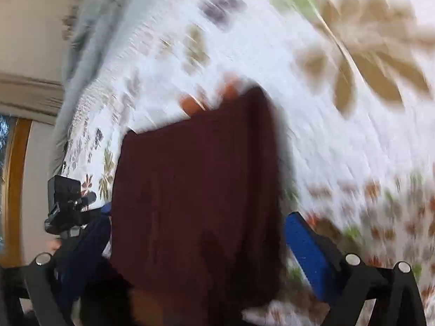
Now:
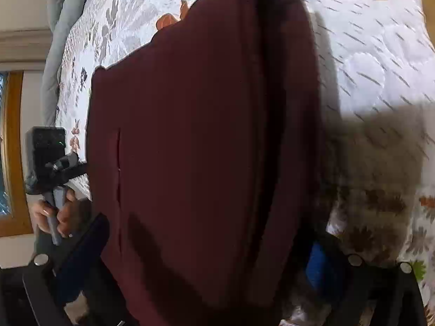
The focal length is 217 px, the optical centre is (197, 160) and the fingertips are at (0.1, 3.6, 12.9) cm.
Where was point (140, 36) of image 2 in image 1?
[166, 111]
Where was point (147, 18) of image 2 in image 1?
[171, 97]
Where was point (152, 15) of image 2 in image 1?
[176, 95]
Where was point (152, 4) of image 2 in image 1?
[176, 86]
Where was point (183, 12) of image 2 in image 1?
[200, 96]
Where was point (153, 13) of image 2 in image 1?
[177, 94]
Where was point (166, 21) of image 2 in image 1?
[189, 103]
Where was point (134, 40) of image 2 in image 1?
[160, 113]
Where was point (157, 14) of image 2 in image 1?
[181, 96]
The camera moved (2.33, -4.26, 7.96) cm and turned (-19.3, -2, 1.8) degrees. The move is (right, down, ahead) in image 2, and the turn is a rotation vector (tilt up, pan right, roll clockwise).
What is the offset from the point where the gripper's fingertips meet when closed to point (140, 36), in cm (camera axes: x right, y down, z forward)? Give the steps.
Same point in image 1: (166, 111)
Lens distortion: too large to triangulate
Depth ≈ 22.8 cm
Right of the camera ≈ -7.0 cm
Down from the camera ≈ -15.3 cm
From the fingertips = (right, down, depth) - fingertips = (-7.0, -15.3, 22.8) - (0.1, 3.6, 12.9) = (-7.1, -18.9, 9.9) cm
Is that point where the fingertips would close? no
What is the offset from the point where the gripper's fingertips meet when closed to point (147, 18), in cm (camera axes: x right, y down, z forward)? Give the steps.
Same point in image 1: (171, 97)
Lens distortion: too large to triangulate
Depth ≈ 21.2 cm
Right of the camera ≈ -6.0 cm
Down from the camera ≈ -16.9 cm
From the fingertips = (right, down, depth) - fingertips = (-6.0, -16.9, 21.2) - (0.1, 3.6, 12.9) = (-6.1, -20.5, 8.3) cm
Is that point where the fingertips would close? no
